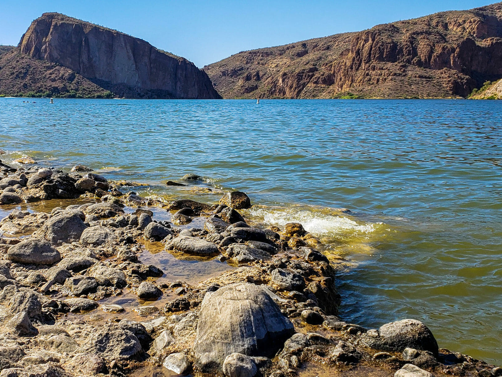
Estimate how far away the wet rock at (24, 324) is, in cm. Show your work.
Endpoints: (6, 324), (37, 333)
Actual size ≈ 27.8 cm
Apparent size = √((37 - 6)² + (333 - 324)²) = 32 px
Focal length ≈ 440 px
Depth = focal length · actual size / apparent size = 440 · 27.8 / 32 = 382.2 cm
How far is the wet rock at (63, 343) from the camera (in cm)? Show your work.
Endpoints: (45, 340), (78, 347)
Actual size ≈ 27.3 cm
Apparent size = √((78 - 45)² + (347 - 340)²) = 34 px
Depth = focal length · actual size / apparent size = 440 · 27.3 / 34 = 353.3 cm
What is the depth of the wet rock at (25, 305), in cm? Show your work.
Endpoints: (8, 305), (41, 305)
Actual size ≈ 30.2 cm
Apparent size = 41 - 8 = 33 px
Depth = focal length · actual size / apparent size = 440 · 30.2 / 33 = 402.7 cm
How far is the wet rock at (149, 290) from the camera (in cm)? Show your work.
Endpoints: (136, 292), (162, 292)
Actual size ≈ 28.5 cm
Apparent size = 162 - 136 = 26 px
Depth = focal length · actual size / apparent size = 440 · 28.5 / 26 = 482.3 cm
